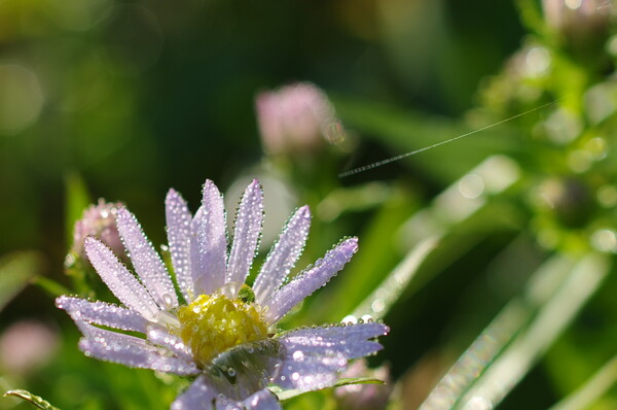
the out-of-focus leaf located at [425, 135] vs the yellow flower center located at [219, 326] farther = The out-of-focus leaf
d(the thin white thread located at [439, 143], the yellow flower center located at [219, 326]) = 3.4 centimeters
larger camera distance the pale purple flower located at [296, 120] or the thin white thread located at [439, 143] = The pale purple flower
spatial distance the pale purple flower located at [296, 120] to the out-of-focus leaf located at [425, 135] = 1.6 centimeters
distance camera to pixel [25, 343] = 14.3 centimeters
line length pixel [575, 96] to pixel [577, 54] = 0.5 centimeters
